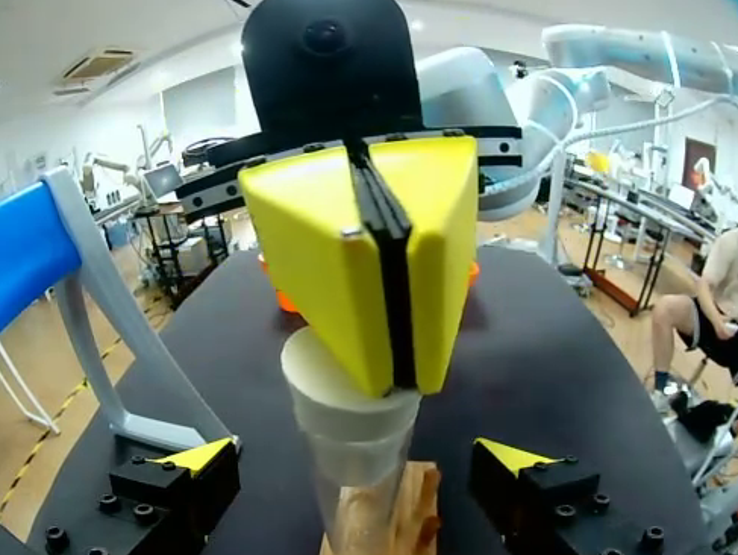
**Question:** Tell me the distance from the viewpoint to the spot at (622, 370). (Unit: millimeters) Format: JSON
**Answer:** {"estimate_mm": 315}

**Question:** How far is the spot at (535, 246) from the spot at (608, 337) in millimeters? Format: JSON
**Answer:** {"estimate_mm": 2322}

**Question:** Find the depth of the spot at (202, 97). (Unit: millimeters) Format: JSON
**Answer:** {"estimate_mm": 4608}

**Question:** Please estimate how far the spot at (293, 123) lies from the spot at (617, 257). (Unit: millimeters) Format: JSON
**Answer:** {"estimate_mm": 3637}

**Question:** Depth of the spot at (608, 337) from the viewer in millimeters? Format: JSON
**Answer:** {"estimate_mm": 379}

